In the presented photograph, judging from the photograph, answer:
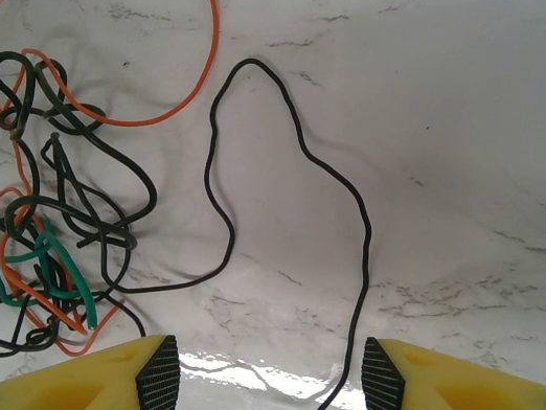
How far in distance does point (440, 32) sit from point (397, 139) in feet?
0.115

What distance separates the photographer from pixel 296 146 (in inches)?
5.68

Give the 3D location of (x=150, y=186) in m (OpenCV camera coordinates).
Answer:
(-0.048, -0.007, 0.162)

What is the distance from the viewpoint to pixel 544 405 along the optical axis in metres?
0.064

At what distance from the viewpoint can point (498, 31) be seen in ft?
0.399

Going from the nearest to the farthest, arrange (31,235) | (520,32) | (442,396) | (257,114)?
(442,396)
(520,32)
(257,114)
(31,235)

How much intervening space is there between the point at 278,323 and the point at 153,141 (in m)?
0.086

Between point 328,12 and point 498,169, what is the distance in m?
0.075

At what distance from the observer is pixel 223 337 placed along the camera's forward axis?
157 mm

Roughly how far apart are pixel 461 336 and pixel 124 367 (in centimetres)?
10.1

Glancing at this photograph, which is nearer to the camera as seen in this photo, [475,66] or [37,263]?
[475,66]

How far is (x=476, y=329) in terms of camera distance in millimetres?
127

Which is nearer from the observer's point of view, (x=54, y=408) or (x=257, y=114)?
(x=54, y=408)

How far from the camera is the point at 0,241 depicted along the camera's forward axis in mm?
180

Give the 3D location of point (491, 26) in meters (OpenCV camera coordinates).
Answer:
(0.065, -0.053, 0.122)

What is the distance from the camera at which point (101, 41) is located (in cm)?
17.1

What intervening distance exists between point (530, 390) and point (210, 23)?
0.146 meters

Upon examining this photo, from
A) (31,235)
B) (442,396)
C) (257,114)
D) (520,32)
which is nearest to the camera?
(442,396)

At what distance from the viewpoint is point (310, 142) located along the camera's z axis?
14.2 cm

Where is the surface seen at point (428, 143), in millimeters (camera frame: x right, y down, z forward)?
(49, -19, 129)

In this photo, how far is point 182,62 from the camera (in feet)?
0.519

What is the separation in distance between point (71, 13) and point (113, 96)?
4.4 centimetres
